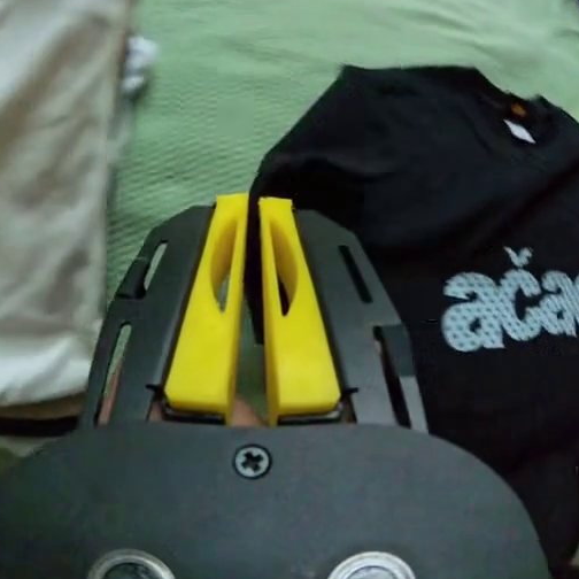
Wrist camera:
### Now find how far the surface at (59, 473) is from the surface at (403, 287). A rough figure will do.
I get 23 centimeters.

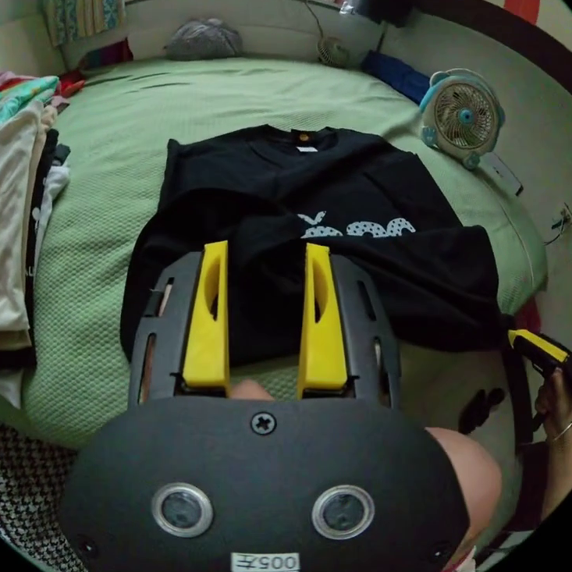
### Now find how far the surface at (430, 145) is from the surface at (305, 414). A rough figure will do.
I get 71 centimeters.

